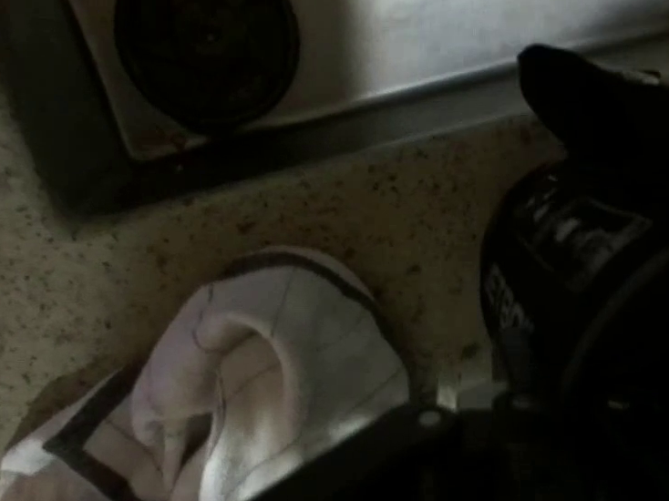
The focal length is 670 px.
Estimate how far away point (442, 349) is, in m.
0.345
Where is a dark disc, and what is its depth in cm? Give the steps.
Position in the image: (207, 27)
Edge pixels: (118, 51), (298, 51)
Span in the image = 298 - 118 = 180 px
Physical span ≈ 10.5 cm
Depth = focal length · physical span / span in the image = 670 · 10.5 / 180 = 39.1 cm
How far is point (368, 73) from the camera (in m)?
0.438
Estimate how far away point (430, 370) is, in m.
0.348
